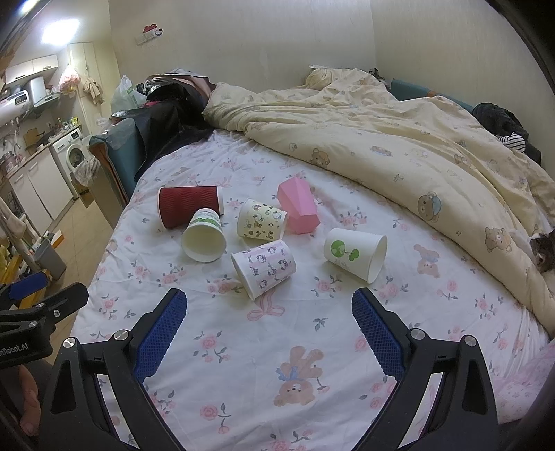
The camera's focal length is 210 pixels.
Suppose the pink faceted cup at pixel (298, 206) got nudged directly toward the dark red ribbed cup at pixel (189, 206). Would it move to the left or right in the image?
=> left
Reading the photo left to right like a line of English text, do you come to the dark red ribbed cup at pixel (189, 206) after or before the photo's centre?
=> before
